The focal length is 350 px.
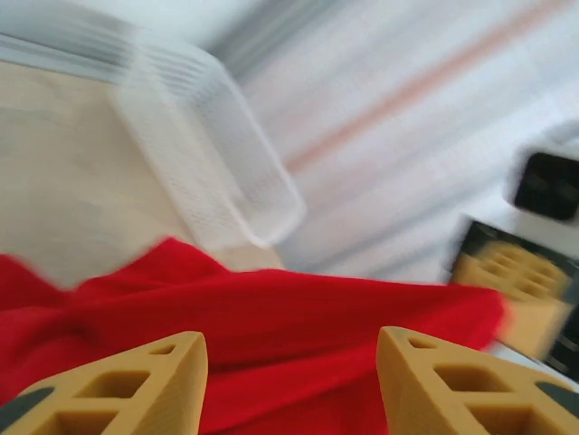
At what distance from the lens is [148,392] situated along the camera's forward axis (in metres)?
0.063

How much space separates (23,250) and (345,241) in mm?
589

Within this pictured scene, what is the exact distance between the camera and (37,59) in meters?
0.443

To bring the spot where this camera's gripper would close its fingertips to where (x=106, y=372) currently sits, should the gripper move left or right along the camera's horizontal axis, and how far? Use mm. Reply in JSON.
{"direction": "left", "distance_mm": 37}

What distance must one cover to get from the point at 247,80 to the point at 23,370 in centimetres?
67.7

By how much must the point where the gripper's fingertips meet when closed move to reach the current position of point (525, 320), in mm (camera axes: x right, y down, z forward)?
(118, 18, 80)

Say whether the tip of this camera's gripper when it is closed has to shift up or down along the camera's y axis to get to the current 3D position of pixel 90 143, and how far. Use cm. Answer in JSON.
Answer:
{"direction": "up", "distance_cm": 12.6}

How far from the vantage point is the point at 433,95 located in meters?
0.669

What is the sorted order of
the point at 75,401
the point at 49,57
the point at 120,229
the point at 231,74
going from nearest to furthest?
the point at 75,401, the point at 120,229, the point at 49,57, the point at 231,74

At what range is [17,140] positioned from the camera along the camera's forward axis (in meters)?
0.366

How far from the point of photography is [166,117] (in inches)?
18.42

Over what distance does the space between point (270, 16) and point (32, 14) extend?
419 millimetres

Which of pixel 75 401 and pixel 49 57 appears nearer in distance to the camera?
pixel 75 401

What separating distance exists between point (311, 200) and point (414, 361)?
2.343 ft

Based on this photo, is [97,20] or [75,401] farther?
[97,20]

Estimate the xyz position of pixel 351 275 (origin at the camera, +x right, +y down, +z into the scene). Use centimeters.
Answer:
(14.6, 13.3, 78.6)

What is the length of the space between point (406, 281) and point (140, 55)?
25.14 inches

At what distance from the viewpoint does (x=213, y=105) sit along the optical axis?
69.7 cm

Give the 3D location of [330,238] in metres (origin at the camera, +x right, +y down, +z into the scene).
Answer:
(0.099, 0.052, 0.785)

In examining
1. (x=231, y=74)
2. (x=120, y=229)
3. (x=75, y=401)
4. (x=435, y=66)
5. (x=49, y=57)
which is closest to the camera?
(x=75, y=401)

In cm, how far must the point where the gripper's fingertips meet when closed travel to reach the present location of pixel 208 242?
44.5

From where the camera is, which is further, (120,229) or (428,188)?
(428,188)

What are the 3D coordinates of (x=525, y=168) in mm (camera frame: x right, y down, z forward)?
(150, -29, 218)

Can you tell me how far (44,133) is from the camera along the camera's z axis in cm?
39.8

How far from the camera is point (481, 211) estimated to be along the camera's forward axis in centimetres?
68.1

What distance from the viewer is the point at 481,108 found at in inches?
25.53

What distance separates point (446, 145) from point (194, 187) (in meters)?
0.486
